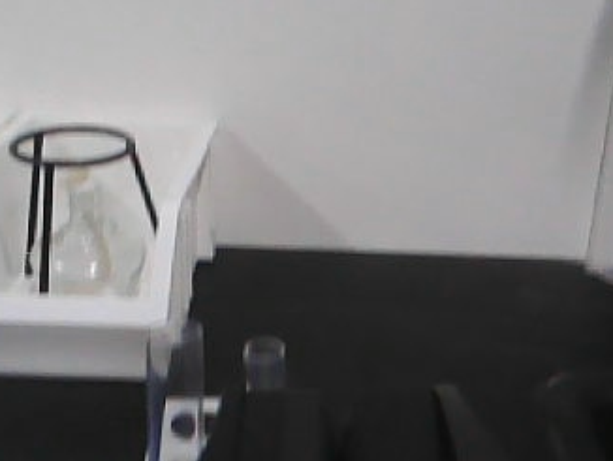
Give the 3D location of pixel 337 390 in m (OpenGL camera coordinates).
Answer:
(0.020, -0.103, -0.601)

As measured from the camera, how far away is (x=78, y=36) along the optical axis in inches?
28.37

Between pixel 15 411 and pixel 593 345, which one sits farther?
pixel 593 345

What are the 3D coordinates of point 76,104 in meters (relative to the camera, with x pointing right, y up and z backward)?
(-0.182, 0.100, -0.742)

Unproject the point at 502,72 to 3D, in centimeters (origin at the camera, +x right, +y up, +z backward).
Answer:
(15.3, 12.3, -72.1)

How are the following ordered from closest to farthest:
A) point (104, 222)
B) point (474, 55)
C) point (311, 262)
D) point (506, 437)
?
point (506, 437) → point (104, 222) → point (474, 55) → point (311, 262)

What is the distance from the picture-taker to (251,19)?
711mm

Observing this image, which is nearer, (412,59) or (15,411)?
(15,411)

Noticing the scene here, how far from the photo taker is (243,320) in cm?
67.0

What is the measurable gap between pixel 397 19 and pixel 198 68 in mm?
159

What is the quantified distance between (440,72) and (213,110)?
0.182 m

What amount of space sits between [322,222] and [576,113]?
223 mm

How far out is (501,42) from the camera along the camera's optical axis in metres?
0.712

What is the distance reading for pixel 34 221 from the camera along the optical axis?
605mm

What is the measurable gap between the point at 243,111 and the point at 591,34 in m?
0.276

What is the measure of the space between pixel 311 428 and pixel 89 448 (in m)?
0.455

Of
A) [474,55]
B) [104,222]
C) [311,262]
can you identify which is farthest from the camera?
[311,262]

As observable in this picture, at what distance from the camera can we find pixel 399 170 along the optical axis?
756 mm

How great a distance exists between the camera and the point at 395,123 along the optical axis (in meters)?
0.740

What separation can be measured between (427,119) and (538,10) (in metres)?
0.118

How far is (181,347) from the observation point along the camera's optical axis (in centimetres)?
29.8

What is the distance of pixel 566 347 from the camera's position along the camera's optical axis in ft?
2.120
